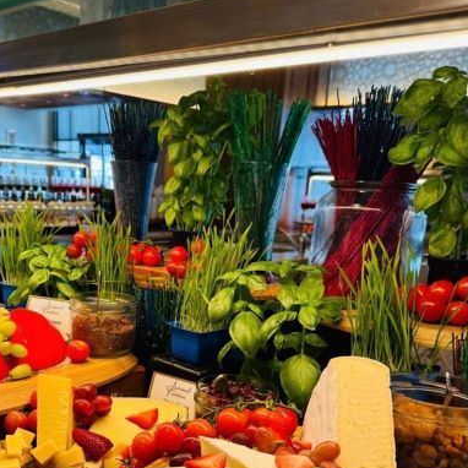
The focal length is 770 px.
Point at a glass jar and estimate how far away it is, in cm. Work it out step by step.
Location: (364, 226)
Edges: (309, 250), (424, 213)
Apparent size = sqrt((424 - 309)^2 + (250 - 213)^2) = 121 px
Real size ≈ 14.6 cm
Distance from the camera = focal length * real size / apparent size = 770 * 14.6 / 121 = 92.9 cm
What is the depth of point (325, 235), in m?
0.995
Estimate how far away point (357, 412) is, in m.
0.664
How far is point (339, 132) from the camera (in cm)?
92.8
